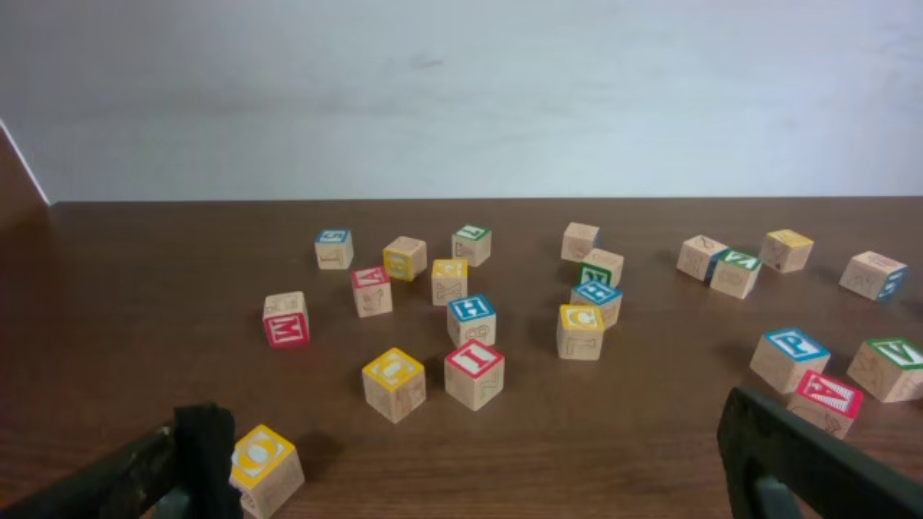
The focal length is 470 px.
measured fingertip distance to the yellow cube @ (264, 466): 20 centimetres
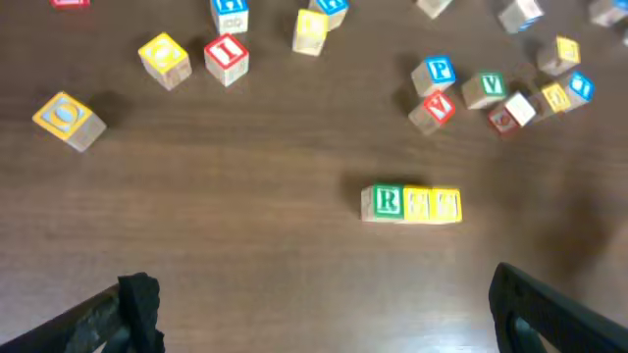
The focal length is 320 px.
measured fingertip distance to the yellow cubes @ (418, 205): 22 centimetres
